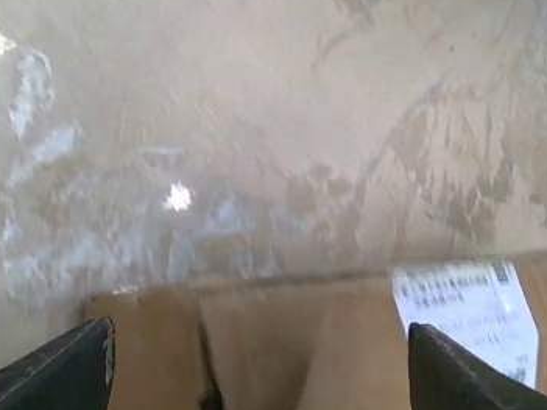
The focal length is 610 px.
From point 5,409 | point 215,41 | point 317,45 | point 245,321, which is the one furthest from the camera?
point 317,45

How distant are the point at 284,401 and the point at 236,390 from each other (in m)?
0.02

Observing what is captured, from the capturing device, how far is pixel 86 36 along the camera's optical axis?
231 mm

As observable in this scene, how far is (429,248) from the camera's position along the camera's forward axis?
33.3 cm

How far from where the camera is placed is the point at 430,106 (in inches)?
13.97

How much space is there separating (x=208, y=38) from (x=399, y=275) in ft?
0.44

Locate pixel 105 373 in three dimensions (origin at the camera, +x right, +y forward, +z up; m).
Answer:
(-0.039, 0.140, -0.039)

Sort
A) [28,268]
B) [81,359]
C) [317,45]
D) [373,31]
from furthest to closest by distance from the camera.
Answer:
[373,31] → [317,45] → [28,268] → [81,359]

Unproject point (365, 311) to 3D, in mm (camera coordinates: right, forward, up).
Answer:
(29, 187, -33)

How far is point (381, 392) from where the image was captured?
0.601ft

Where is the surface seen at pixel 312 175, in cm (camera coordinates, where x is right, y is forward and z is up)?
(1.9, 28.9, 1.4)

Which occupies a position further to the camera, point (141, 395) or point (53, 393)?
point (141, 395)

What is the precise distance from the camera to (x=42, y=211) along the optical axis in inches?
8.25

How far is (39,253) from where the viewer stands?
207 mm

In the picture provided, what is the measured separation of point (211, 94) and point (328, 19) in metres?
0.09

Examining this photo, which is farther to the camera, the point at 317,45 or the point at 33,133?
the point at 317,45

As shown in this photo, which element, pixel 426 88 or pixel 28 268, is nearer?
pixel 28 268

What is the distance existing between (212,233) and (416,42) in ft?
0.61

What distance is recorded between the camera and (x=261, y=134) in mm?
274

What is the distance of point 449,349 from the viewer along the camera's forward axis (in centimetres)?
11.8

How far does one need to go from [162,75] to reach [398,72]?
0.15 meters

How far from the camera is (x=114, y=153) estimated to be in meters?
0.23

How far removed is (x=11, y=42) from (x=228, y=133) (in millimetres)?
90
